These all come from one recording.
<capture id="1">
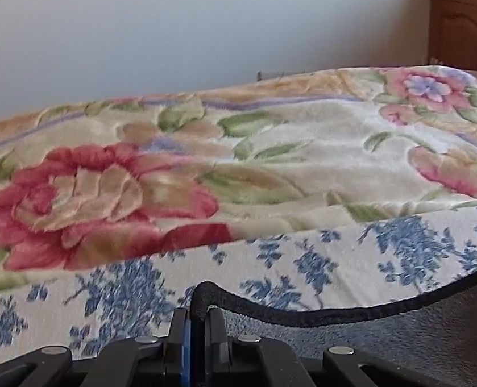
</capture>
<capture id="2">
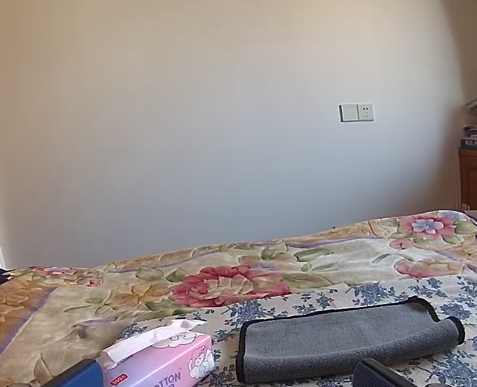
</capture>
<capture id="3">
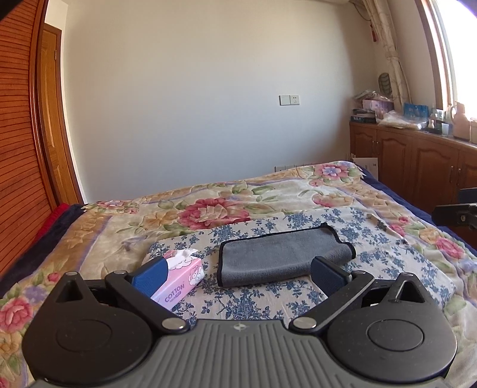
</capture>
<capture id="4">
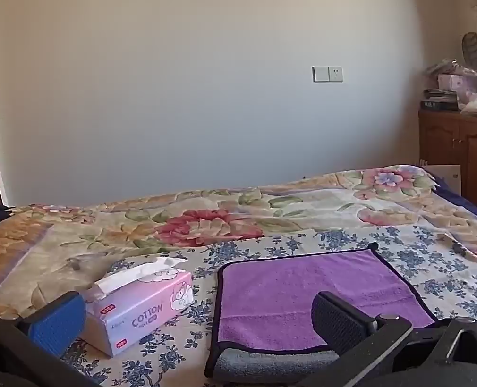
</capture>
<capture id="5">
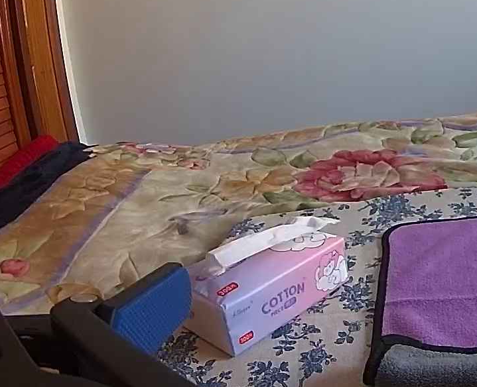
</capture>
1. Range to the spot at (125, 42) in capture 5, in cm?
191
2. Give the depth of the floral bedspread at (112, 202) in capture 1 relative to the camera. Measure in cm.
43
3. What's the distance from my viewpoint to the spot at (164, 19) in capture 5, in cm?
183
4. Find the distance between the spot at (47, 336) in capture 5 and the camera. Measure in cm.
10
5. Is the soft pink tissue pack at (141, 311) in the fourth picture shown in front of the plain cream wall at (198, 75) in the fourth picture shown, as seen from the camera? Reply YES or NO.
YES
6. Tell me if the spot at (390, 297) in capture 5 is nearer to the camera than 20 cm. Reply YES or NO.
NO
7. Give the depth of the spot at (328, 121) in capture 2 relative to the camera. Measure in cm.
182
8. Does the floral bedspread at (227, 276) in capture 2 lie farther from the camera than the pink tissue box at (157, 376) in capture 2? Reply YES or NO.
YES
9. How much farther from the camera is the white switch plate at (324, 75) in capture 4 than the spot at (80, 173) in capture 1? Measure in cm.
130
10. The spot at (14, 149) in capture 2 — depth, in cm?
175
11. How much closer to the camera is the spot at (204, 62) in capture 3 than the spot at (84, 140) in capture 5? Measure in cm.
67
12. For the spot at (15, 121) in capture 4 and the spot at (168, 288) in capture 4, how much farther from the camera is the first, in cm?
123
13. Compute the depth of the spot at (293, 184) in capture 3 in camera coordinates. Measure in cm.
96
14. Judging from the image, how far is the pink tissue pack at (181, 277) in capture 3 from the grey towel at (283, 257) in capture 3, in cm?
23
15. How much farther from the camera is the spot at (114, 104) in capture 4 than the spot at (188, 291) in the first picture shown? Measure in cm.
142
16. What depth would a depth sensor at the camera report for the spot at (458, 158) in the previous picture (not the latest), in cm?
156
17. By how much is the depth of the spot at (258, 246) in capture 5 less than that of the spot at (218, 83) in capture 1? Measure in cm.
103
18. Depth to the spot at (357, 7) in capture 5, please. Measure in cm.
165
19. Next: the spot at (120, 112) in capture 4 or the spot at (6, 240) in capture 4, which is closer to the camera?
spot at (6, 240) in capture 4
